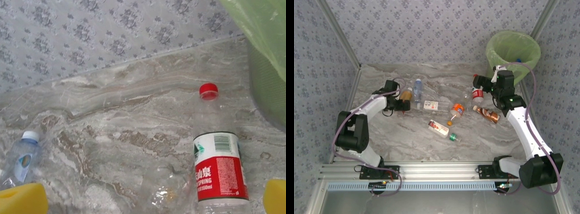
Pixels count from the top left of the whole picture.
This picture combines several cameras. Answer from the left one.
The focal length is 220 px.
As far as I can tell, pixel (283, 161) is thirty-two centimetres from the camera.
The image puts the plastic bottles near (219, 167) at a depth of twenty-nine centimetres.
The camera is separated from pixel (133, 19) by forty-eight centimetres.
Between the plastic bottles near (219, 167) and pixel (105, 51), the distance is forty centimetres.
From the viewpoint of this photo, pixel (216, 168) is twenty-nine centimetres away.
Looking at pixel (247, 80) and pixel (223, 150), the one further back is pixel (247, 80).
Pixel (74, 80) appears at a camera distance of fifty-nine centimetres.
